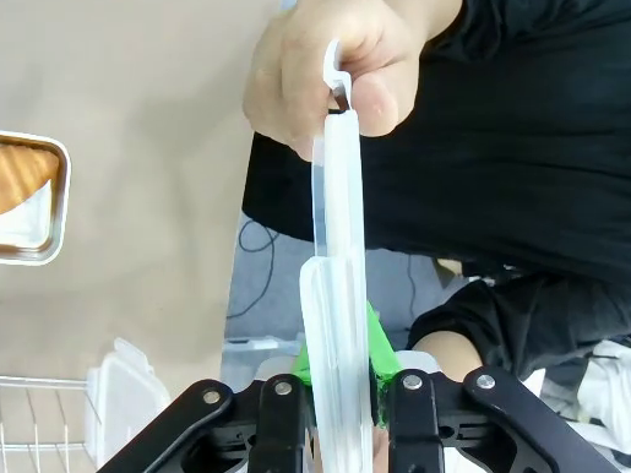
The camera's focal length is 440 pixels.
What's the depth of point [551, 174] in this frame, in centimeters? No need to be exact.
Point [551, 174] sits about 42 centimeters away.

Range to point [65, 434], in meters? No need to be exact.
Roughly 0.46 meters from the viewpoint.

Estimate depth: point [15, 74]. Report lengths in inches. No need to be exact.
Estimated at 15 inches.

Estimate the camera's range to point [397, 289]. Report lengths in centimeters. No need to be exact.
218 centimeters, roughly.

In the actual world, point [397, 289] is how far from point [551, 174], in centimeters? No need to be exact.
Close to 180 centimeters.

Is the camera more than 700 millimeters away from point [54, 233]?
Nope.

